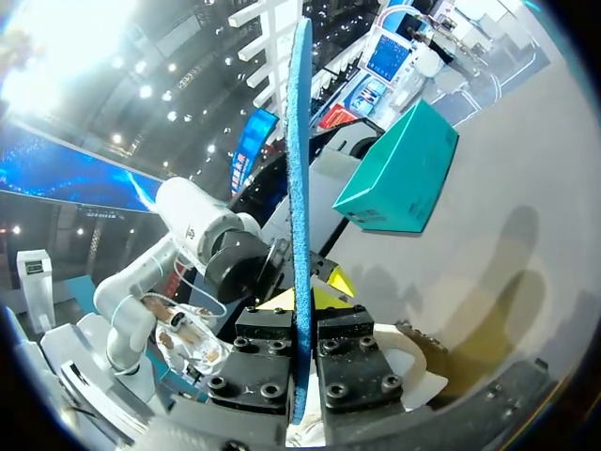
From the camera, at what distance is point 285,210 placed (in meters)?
2.571

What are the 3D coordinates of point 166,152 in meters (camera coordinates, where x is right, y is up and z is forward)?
(-4.148, 1.920, 4.711)

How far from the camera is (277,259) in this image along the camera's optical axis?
9.35 inches

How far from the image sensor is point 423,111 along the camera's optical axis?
35.8cm

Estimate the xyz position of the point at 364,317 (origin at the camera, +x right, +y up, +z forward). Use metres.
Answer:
(0.026, -0.044, 0.077)

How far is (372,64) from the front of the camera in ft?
16.660

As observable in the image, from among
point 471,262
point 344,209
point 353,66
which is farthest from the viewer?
point 353,66

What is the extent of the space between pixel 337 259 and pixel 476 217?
57.8 cm

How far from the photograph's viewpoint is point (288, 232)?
99.31 inches

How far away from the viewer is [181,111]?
4.260 m

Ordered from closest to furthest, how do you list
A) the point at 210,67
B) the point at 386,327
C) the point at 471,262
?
the point at 386,327
the point at 471,262
the point at 210,67

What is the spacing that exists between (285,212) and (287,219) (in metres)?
0.094

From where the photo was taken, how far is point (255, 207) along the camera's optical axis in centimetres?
276.6

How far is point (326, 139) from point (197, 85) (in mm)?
4380

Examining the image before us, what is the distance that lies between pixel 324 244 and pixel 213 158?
210.63 inches

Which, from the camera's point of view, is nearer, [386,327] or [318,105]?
[386,327]

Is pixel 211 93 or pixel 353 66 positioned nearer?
pixel 211 93

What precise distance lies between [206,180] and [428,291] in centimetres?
705.6

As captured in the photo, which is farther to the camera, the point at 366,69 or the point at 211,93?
the point at 366,69

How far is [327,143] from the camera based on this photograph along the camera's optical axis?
2.685m

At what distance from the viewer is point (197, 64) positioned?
141.35 inches

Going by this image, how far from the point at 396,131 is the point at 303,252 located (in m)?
0.605

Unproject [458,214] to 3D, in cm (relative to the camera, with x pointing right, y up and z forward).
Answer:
(26.0, 0.3, 26.4)
